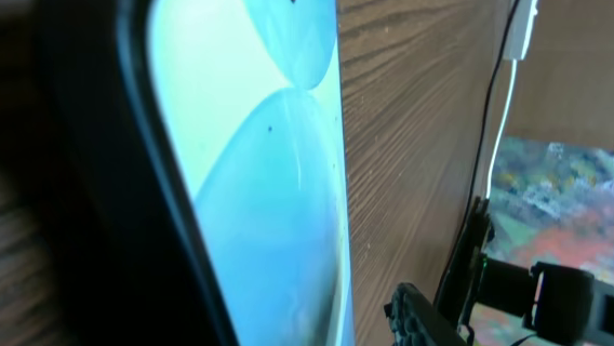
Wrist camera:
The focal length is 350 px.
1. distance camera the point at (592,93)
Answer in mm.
770 mm.
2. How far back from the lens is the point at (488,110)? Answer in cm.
44.0 cm.
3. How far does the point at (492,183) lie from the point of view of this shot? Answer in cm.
101.9 cm.
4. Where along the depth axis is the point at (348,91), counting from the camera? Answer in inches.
4.5 in.
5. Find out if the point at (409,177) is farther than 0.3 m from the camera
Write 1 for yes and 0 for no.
0
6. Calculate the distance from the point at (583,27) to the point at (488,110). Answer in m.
0.509 m.
